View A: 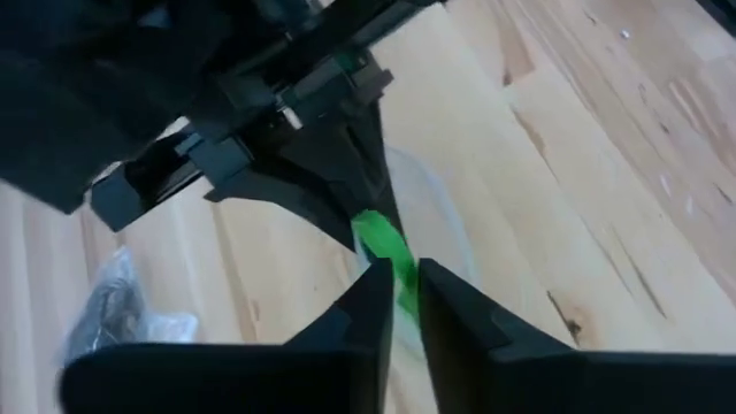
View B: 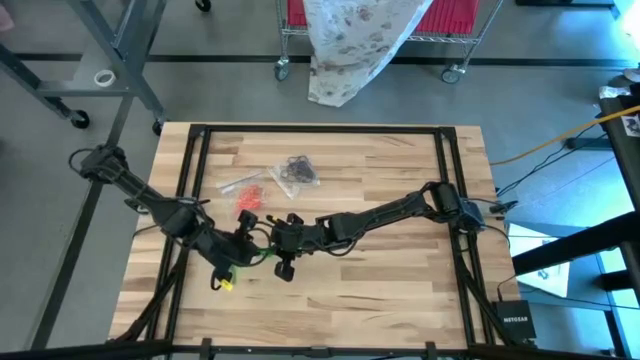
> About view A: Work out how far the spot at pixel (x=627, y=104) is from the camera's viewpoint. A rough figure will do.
0.26 meters
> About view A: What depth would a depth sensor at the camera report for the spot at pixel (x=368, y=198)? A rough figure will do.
0.14 meters
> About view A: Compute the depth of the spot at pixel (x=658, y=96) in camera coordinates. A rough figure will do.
0.25 meters
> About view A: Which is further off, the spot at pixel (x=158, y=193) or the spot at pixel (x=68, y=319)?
the spot at pixel (x=68, y=319)
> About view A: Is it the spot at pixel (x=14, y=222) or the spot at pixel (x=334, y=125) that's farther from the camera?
the spot at pixel (x=14, y=222)
